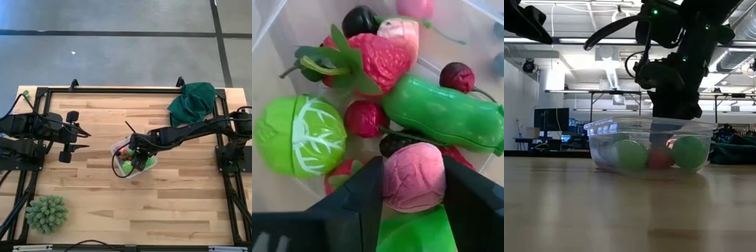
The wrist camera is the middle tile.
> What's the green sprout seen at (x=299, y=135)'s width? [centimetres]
4.8 cm.
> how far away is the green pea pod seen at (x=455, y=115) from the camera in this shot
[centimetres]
11.3 cm.
